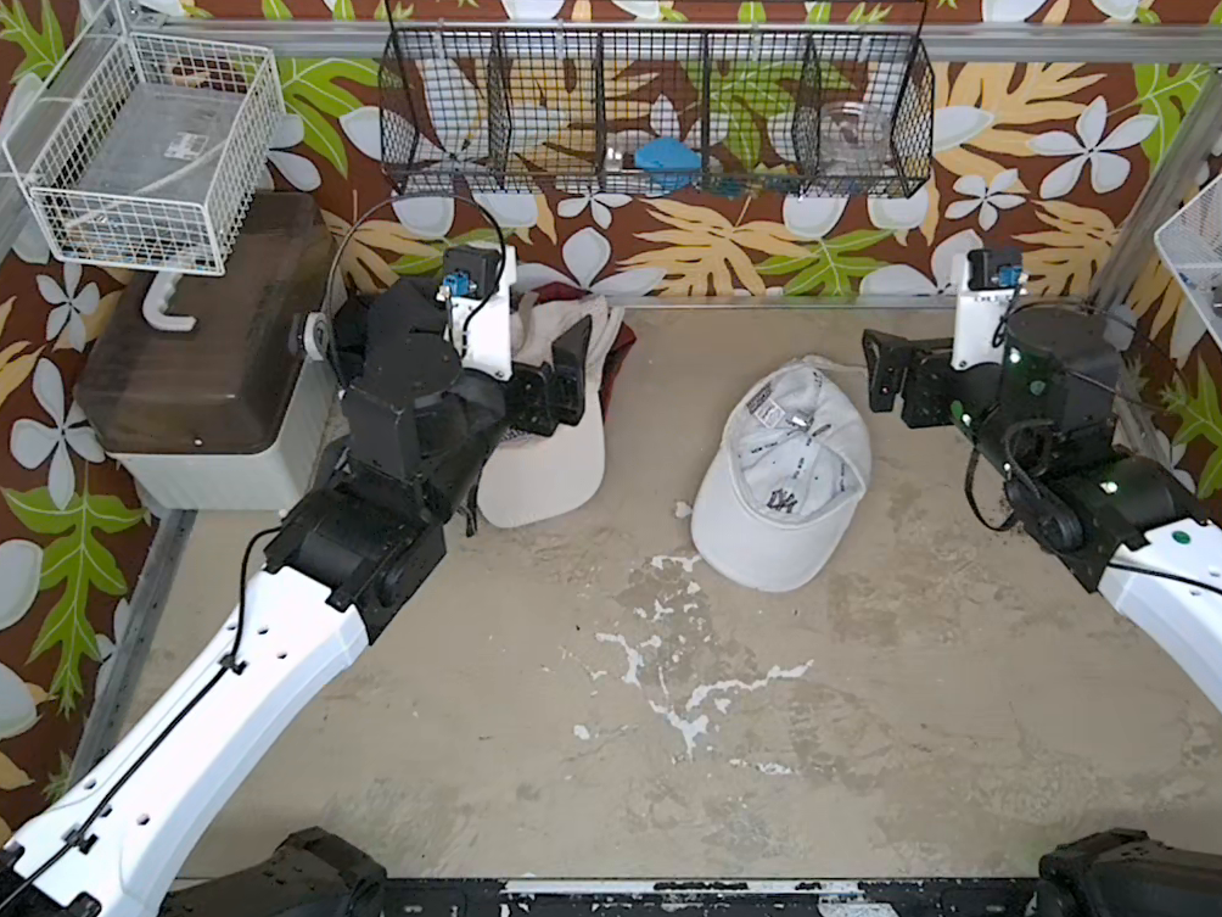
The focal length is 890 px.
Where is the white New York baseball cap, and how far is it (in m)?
(788, 479), 1.043 m
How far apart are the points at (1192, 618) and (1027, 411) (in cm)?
15.6
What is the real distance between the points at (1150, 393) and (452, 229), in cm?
94.9
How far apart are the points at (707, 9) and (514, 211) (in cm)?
36.7
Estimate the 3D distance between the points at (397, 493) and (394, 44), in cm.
58.1
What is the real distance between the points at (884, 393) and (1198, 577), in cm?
26.2
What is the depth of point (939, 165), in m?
1.105
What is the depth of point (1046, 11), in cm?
94.7
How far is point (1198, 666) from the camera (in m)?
0.498
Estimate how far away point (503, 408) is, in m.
0.616
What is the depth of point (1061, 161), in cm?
110.2
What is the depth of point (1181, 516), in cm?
53.6
